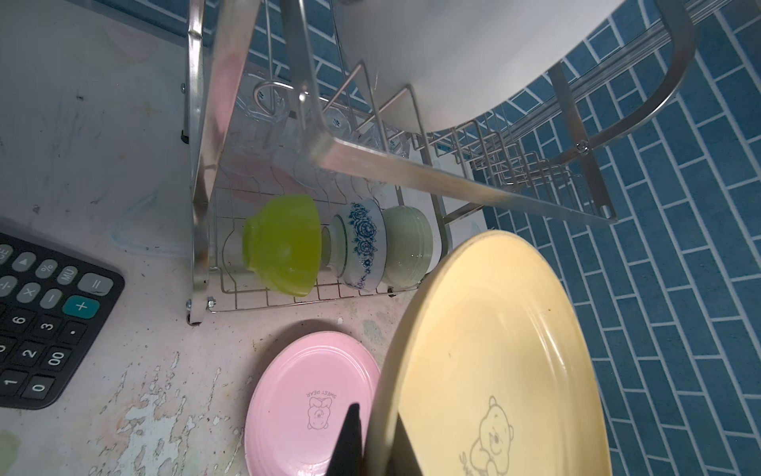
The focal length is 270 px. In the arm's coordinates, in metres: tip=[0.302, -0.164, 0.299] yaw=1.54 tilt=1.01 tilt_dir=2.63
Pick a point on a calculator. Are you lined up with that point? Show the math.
Calculator: pixel (59, 294)
Spot straight below the gripper: (217, 388)
Offset right in the picture: about -0.148 m
Offset up in the picture: about 0.079 m
Picture right, in the arm's axes = (cos(yaw), sin(yaw)) = (cos(1.54), sin(1.54)) = (0.031, 1.000)
Picture up, in the arm's axes = (-sin(yaw), cos(yaw)) = (-1.000, 0.031)
Move = offset right * picture right + offset up * picture up = -0.148 * (0.031, 1.000) + 0.079 * (-1.000, 0.031) = (-0.084, -0.146) m
New position = tip + move = (0.302, -0.164) + (-0.084, -0.146) = (0.218, -0.310) m
Length of the move = sqrt((-0.084)^2 + (-0.146)^2) = 0.168 m
Lined up (within 0.02 m)? 0.168 >= 0.02, so no
